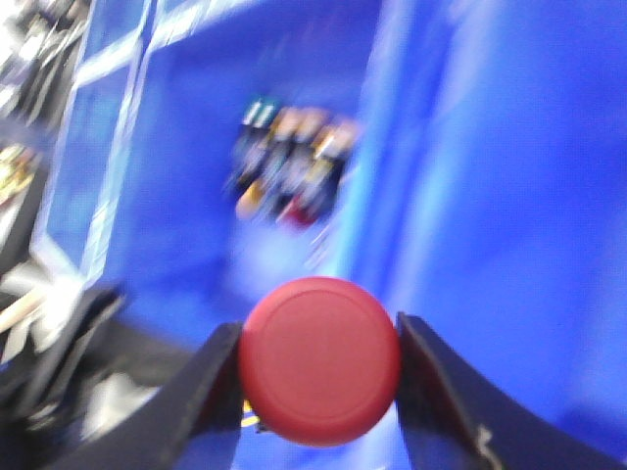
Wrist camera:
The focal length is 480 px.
How far is the red button at (x=321, y=358) from me, looking through this camera? Use a full sentence. -> The range from the camera to the red button at (x=321, y=358) is 0.098 metres.
Estimate the distance from the camera to the blue crate at (x=470, y=195). Use a full sentence. -> The estimated depth of the blue crate at (x=470, y=195) from the camera is 0.197 metres.
Report the point-to-point distance between point (x=157, y=296) and point (x=287, y=284). Tell me briefly. -> The distance of point (x=157, y=296) from point (x=287, y=284) is about 0.510 metres.
how far away is point (x=612, y=362) from point (x=251, y=432)
Tell me briefly. -> Between point (x=251, y=432) and point (x=612, y=362), the distance is 0.220 metres.
In this photo, does point (x=251, y=432) lie less than 0.3 metres from the point the shot was taken from? -> Yes.
